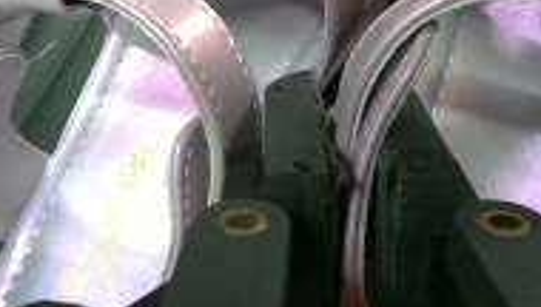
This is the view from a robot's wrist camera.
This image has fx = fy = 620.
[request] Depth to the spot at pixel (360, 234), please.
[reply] 0.088 m
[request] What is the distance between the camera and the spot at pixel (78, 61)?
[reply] 0.188 m
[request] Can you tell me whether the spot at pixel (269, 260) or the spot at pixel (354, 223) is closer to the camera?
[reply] The spot at pixel (269, 260)
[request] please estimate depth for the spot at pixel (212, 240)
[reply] 0.071 m
